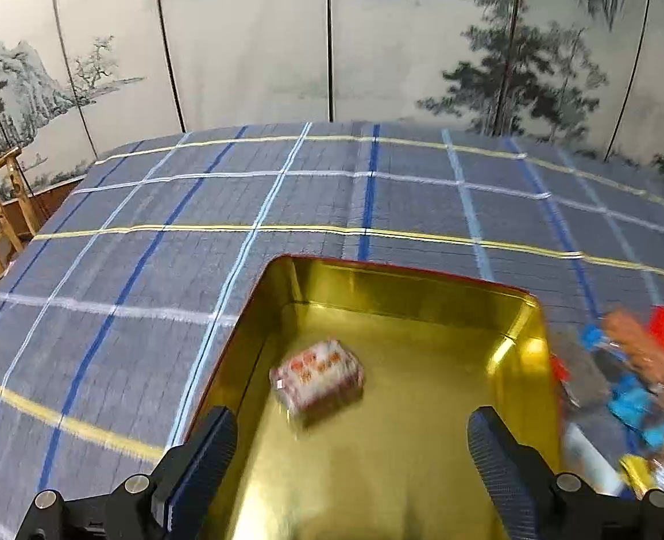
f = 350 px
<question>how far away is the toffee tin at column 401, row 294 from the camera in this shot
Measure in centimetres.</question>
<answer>Somewhere near 22.7 centimetres.</answer>
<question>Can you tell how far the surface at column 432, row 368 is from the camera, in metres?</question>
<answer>Estimated at 0.215 metres.</answer>
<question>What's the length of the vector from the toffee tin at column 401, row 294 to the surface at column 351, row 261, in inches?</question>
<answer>Straight line: 1.6 inches.</answer>
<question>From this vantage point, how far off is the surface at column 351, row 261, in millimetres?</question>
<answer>It's 220 millimetres away.</answer>
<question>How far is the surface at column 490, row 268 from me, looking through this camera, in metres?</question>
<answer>Close to 0.283 metres.</answer>
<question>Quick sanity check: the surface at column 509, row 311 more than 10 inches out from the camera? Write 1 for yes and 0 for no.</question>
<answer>0</answer>
